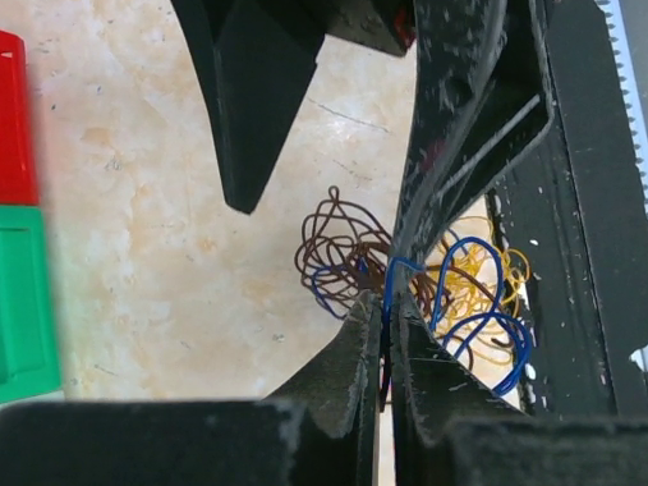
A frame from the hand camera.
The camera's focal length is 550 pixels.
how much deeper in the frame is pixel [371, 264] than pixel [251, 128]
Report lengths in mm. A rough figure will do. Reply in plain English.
Approximately 196 mm.

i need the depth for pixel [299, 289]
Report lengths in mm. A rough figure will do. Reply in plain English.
Looks like 404 mm.

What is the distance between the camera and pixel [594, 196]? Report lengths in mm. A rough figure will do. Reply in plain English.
397 mm or so.

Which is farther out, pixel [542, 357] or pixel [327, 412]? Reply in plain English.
The farther one is pixel [542, 357].

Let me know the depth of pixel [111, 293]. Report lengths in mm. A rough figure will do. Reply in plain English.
It's 409 mm away.

